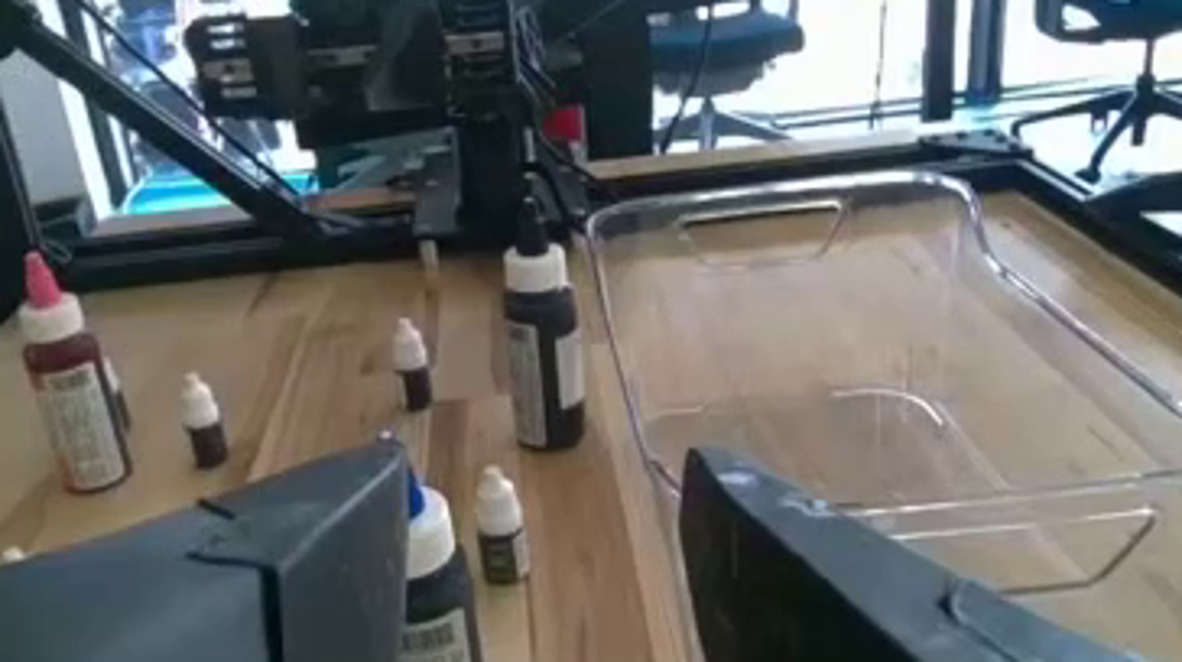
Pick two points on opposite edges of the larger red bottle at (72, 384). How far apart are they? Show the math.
True size ≈ 11.9 cm
Endpoints: (29, 254), (107, 488)
Size in pixels = √((107 - 29)² + (488 - 254)²) = 247 px
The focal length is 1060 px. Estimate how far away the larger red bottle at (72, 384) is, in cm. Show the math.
Depth = focal length × true size / size in pixels = 1060 × 11.9 / 247 = 51.1 cm
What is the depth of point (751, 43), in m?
2.944
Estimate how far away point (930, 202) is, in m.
0.732
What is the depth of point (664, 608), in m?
0.395
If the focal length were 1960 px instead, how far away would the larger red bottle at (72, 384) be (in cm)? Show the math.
Depth = focal length × true size / size in pixels = 1960 × 11.9 / 247 = 94.4 cm
